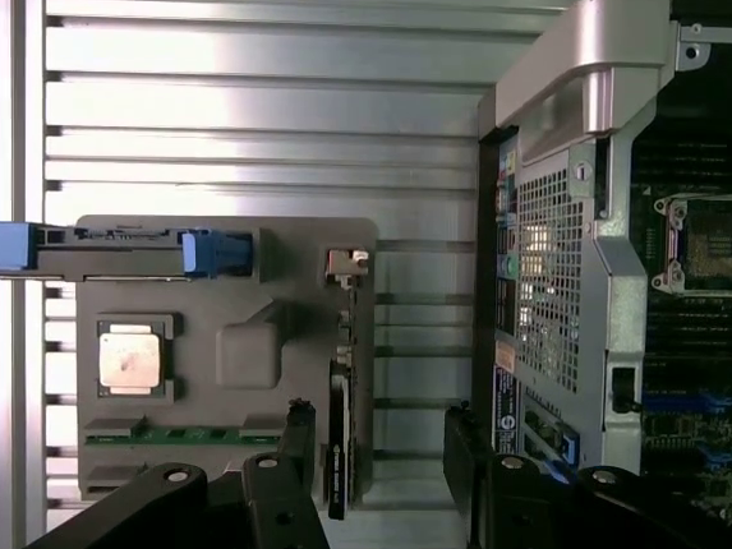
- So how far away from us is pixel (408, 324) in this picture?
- about 382mm
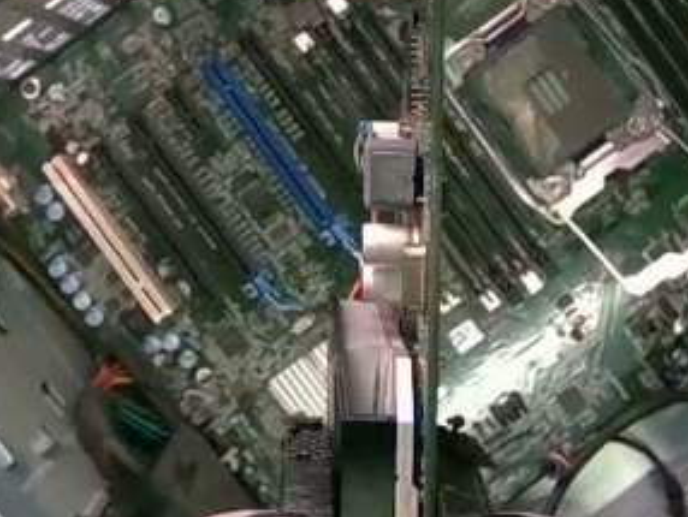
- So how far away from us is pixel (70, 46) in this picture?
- about 417mm
